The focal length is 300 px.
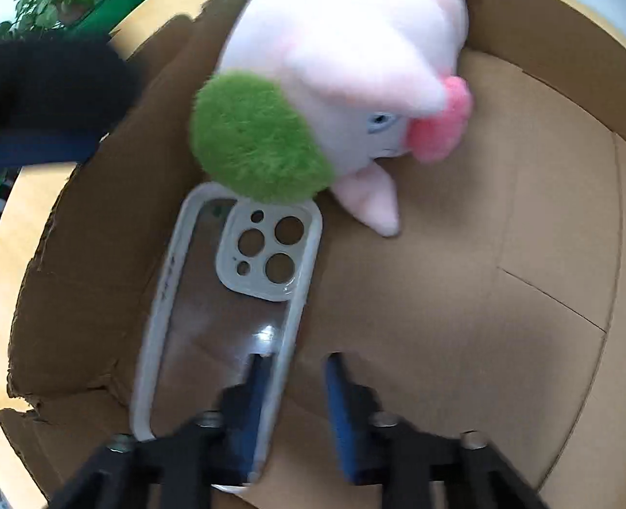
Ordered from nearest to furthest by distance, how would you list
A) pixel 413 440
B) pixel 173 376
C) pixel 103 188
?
pixel 413 440, pixel 103 188, pixel 173 376

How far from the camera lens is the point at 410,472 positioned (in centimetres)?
5.3

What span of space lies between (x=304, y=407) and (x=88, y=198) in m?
0.12

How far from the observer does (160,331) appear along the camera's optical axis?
0.436ft

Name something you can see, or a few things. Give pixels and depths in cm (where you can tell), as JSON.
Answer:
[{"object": "box", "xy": [539, 251], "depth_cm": 10.9}, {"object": "clear phone case", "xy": [224, 300]}]

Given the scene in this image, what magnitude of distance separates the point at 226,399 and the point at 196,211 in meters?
0.09

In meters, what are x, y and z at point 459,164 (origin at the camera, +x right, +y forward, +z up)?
(0.071, 0.128, 0.045)

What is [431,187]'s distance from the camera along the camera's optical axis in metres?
0.13

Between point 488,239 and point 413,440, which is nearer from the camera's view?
point 413,440

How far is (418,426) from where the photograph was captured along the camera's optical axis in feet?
0.34

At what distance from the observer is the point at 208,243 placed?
0.459 feet

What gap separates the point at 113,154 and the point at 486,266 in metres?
0.16

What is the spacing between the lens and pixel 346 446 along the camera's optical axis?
0.232 feet

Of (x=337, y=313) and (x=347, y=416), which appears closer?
(x=347, y=416)

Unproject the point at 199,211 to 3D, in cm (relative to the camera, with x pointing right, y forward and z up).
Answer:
(-5.7, 14.2, 2.2)

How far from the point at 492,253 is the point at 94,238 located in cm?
17.0

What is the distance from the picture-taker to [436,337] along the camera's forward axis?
11.2 cm

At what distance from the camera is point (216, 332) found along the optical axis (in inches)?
5.10
